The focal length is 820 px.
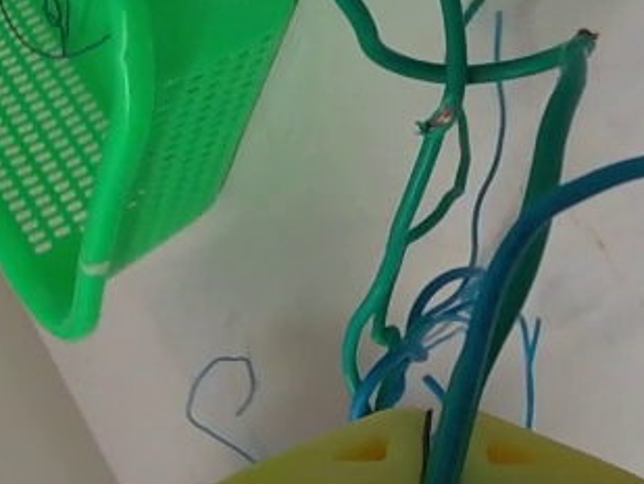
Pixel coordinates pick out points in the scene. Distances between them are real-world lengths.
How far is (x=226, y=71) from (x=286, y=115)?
0.055m

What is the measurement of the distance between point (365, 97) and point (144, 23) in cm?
10.2

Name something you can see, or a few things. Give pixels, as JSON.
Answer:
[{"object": "green strand", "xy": [555, 130]}]

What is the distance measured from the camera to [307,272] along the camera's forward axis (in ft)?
1.346

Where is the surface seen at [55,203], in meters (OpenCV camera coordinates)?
(-0.143, -0.022, 0.466)

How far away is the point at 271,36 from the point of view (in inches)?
13.07

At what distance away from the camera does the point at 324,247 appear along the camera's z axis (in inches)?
15.32

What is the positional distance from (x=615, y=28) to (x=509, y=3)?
0.128ft

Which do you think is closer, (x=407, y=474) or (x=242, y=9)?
(x=407, y=474)

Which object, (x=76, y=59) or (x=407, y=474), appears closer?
(x=407, y=474)

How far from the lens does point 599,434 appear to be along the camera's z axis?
0.957 feet

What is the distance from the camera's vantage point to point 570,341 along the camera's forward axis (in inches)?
11.23

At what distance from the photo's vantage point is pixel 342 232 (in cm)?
37.2

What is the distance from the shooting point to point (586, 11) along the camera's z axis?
0.748 feet

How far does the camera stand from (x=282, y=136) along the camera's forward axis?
1.252 ft

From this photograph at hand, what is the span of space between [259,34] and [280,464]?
26.1 centimetres

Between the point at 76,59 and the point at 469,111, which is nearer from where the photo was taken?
the point at 469,111

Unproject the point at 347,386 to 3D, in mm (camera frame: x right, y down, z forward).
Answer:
(14, 72, 422)
